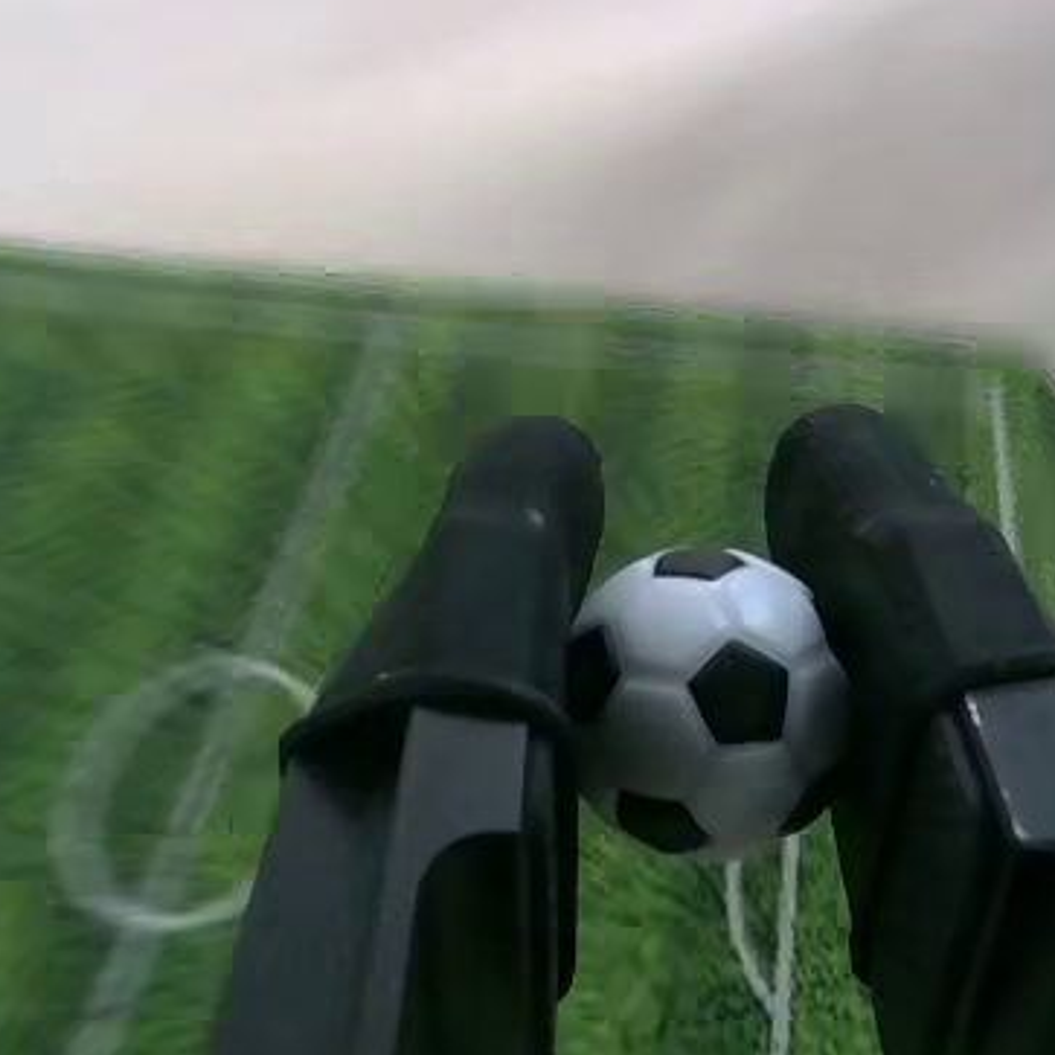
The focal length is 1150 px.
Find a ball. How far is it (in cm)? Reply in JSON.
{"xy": [704, 678], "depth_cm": 7.7}
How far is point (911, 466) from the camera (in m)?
0.086
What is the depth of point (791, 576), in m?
0.085
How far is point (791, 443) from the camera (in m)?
0.094
